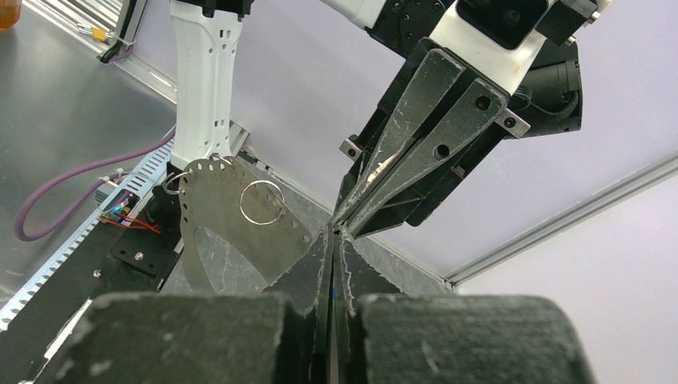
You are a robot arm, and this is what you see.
The picture puts the spot at pixel (414, 166) at a depth of 7.2 in.
Of the pair the spot at pixel (436, 174) and the spot at pixel (89, 232), the one farther out is the spot at pixel (89, 232).
The direct distance between the spot at pixel (599, 58) and the spot at pixel (352, 108) works out to 17.9 in.
The range from the camera to the spot at pixel (599, 58) is 24.0 in.
